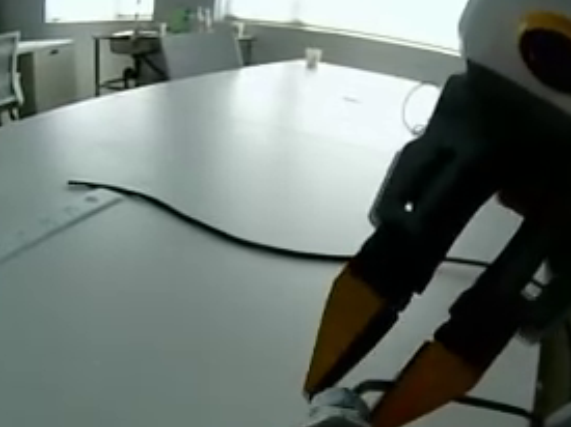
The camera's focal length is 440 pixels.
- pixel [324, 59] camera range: 263 cm
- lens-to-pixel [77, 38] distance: 365 cm
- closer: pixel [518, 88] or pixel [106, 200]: pixel [518, 88]
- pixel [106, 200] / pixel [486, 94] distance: 57 cm
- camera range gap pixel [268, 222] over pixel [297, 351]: 20 cm
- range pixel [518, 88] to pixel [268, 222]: 47 cm
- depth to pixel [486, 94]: 14 cm
